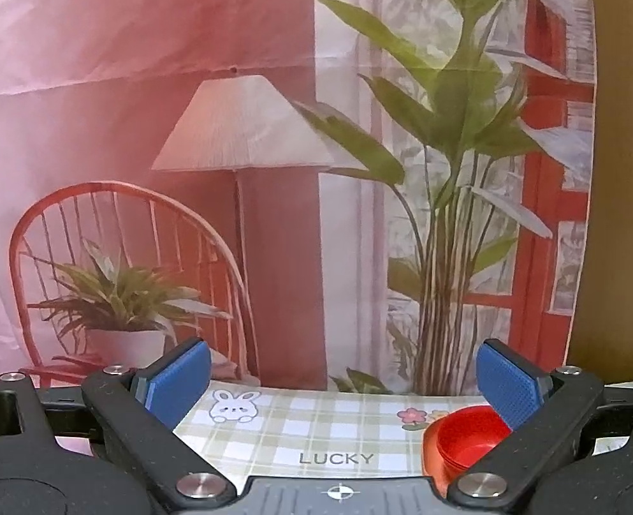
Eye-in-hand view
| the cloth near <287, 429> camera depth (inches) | 23.2 |
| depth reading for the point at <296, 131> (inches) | 22.4 |
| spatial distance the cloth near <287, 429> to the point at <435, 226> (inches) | 12.9 |
